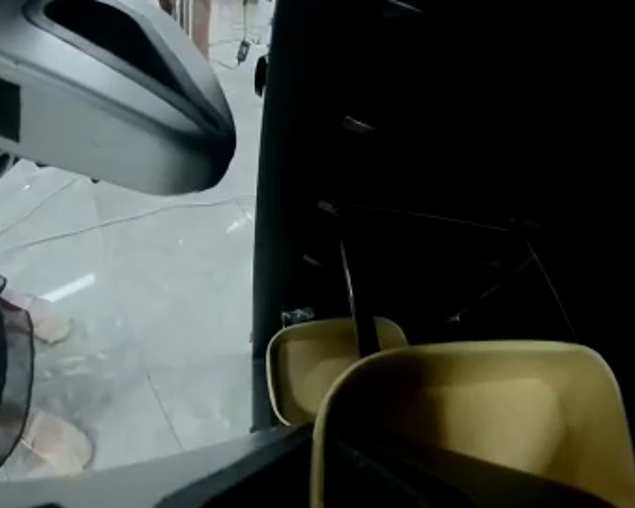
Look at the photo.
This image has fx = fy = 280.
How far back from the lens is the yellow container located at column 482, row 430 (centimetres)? 11.3 centimetres
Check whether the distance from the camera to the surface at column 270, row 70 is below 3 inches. no
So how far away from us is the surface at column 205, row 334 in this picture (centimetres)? 60.1 centimetres
